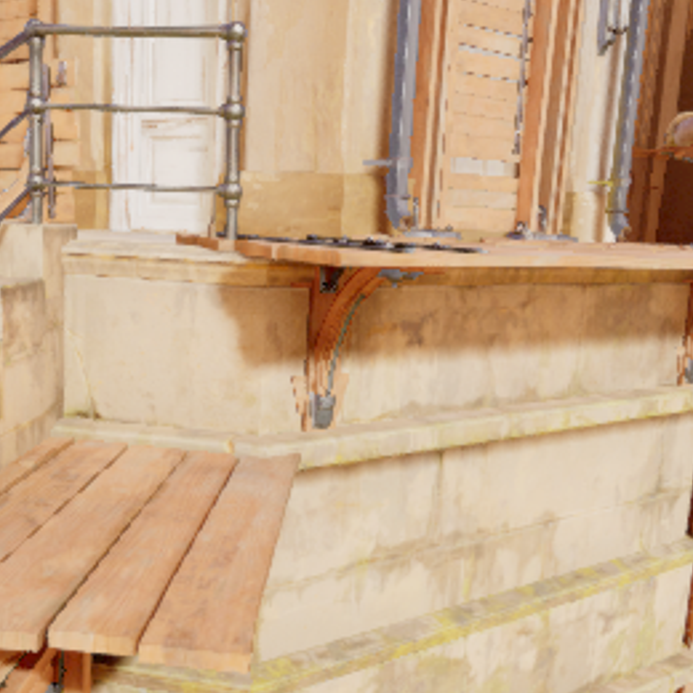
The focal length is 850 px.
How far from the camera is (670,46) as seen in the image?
72.9ft

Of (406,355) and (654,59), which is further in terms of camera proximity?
(654,59)

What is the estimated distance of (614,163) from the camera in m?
8.31

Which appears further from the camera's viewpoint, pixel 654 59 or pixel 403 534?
pixel 654 59

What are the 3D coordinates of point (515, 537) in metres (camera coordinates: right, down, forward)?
(1.07, 1.23, 5.59)

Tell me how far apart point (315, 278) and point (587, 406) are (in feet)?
7.40

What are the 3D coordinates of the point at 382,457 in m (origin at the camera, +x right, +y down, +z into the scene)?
(0.18, 0.59, 4.55)

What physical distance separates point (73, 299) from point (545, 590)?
3590mm

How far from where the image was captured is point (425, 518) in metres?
5.05

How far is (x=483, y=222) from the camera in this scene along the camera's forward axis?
8022 millimetres

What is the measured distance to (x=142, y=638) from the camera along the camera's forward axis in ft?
7.40

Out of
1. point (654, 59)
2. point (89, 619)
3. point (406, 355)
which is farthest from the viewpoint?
point (654, 59)

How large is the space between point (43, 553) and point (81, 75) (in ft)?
21.7

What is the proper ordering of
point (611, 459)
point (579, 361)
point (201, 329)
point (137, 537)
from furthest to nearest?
point (611, 459), point (579, 361), point (201, 329), point (137, 537)

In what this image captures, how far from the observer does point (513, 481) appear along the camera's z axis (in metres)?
5.49

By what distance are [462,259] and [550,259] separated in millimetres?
562

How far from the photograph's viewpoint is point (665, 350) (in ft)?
20.6

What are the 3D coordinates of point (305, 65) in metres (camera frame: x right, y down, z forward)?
(-0.35, -2.20, 6.74)

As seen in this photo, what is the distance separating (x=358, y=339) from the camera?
4531mm

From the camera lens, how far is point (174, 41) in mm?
7846

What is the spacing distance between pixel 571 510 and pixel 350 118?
330cm

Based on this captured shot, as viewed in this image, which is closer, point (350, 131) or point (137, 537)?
point (137, 537)

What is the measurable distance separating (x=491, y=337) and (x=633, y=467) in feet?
6.12
